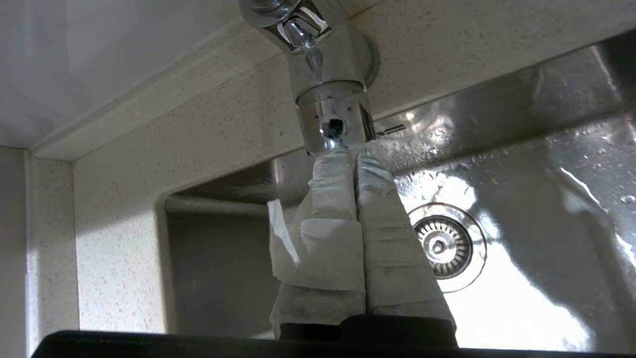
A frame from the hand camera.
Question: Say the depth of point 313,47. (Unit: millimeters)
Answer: Point 313,47 sits about 195 millimeters away.

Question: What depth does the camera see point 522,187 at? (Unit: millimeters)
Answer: It's about 384 millimeters away.

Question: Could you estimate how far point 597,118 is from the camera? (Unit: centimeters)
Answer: 35 centimeters or so.

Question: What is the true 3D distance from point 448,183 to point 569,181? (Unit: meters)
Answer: The distance is about 0.13 meters.

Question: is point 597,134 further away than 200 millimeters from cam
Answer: Yes

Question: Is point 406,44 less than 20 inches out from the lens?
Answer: Yes

